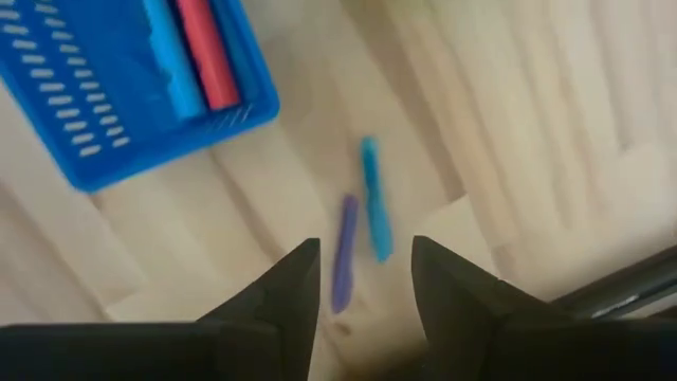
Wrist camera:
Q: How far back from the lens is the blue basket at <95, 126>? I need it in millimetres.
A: 194
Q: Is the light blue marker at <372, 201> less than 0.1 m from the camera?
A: no
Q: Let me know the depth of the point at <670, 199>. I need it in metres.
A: 0.258
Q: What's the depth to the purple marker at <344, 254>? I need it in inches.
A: 9.9
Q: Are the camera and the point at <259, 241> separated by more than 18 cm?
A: yes
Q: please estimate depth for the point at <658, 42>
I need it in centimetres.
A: 22.2
